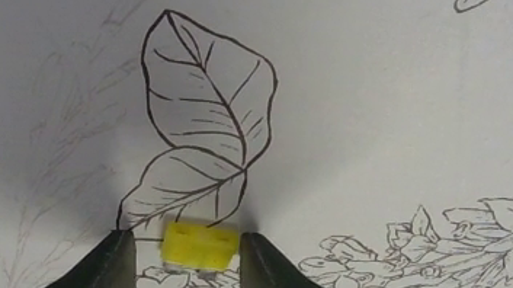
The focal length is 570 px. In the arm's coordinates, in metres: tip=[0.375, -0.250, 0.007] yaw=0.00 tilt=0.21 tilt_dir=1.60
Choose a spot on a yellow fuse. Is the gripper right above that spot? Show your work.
Yellow fuse: pixel (194, 245)
Where the gripper would land: (168, 242)
Gap right in the image ≈ 0.006 m
Gap up in the image ≈ 0.001 m
Image right, in the arm's axes = (cos(yaw), sin(yaw)) = (cos(0.00), sin(0.00)) = (1.000, 0.000)
Image up, in the arm's axes = (-sin(yaw), cos(yaw)) = (0.000, 1.000)
Move = gap right × image right + gap up × image up = 0.006 × (1.000, 0.000) + 0.001 × (0.000, 1.000) = (0.006, 0.001) m
Goal = tip + move = (0.375, -0.250) + (0.006, 0.001) = (0.381, -0.249) m
Distance to move = √(0.006² + 0.001²) = 0.006 m
Lined up (within 0.02 m)? 0.006 < 0.02, so yes
